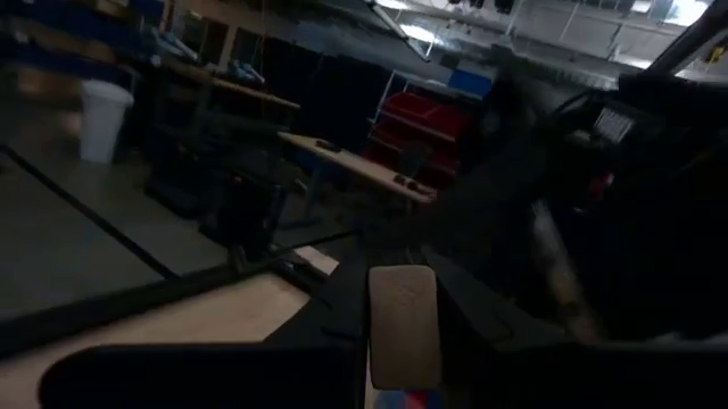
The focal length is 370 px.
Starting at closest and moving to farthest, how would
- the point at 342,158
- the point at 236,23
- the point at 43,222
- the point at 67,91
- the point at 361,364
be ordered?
1. the point at 361,364
2. the point at 43,222
3. the point at 342,158
4. the point at 67,91
5. the point at 236,23

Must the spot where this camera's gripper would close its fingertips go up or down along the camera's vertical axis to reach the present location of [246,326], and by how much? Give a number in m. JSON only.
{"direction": "down", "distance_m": 0.156}

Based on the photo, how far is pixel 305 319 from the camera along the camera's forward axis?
6.6 cm

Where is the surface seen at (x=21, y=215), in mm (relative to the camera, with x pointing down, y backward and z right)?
(41, -2013, -1911)

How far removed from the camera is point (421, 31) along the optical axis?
4503 millimetres

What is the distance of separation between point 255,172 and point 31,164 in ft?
5.389

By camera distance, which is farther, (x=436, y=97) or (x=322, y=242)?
(x=436, y=97)

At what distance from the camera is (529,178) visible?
0.507 ft

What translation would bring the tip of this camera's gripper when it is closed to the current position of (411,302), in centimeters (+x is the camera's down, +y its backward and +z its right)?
(0.2, 2.7, 0.0)

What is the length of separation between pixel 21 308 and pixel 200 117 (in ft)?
6.986

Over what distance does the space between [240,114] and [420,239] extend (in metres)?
3.792

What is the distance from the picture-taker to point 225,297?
1.934 ft

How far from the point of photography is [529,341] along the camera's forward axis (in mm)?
59

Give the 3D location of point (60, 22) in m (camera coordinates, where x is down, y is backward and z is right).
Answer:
(-1.801, -3.530, -2.962)

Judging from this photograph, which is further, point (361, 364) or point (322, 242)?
point (322, 242)

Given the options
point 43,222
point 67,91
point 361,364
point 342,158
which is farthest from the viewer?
point 67,91

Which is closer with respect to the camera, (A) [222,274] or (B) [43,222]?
(A) [222,274]

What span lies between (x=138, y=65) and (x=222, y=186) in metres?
1.928

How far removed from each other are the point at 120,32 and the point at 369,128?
269.7cm

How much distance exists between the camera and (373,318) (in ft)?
0.266

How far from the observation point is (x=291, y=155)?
13.013ft

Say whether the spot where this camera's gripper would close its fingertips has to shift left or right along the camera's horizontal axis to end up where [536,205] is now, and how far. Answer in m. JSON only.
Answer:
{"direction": "right", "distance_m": 0.063}

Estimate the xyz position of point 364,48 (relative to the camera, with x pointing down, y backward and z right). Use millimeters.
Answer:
(-1952, -4483, -27)

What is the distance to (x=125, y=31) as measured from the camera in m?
3.680

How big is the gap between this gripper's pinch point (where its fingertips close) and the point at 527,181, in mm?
79

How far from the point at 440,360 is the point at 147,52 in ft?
14.012

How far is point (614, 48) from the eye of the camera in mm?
3963
